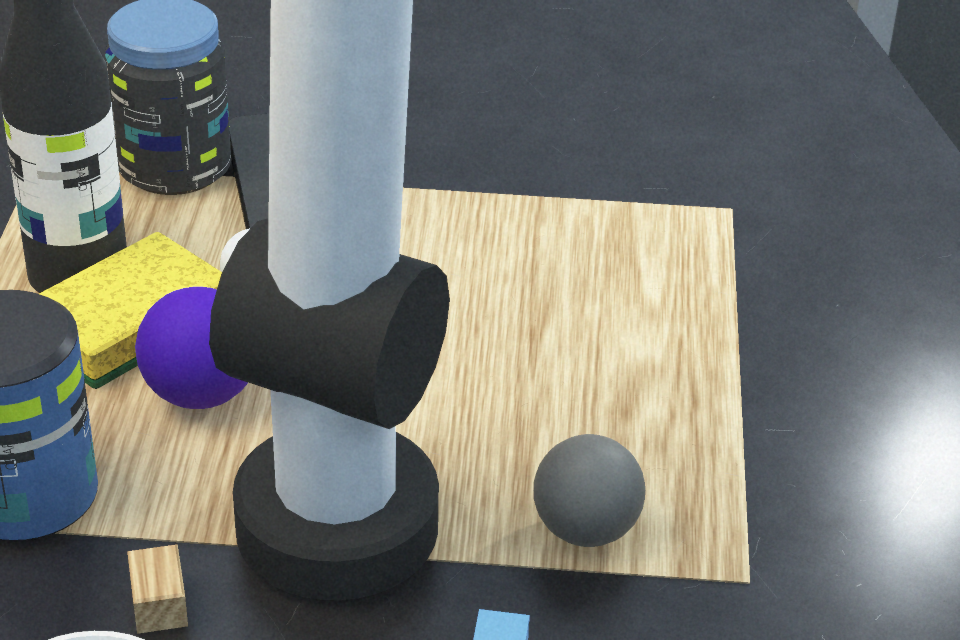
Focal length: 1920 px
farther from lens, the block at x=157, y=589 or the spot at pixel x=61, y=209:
spot at pixel x=61, y=209
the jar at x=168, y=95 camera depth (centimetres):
116.6
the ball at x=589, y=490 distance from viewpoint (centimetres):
94.4
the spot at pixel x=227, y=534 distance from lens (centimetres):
98.1
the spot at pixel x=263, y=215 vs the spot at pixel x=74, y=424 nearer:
spot at pixel x=74, y=424
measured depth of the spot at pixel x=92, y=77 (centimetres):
105.5
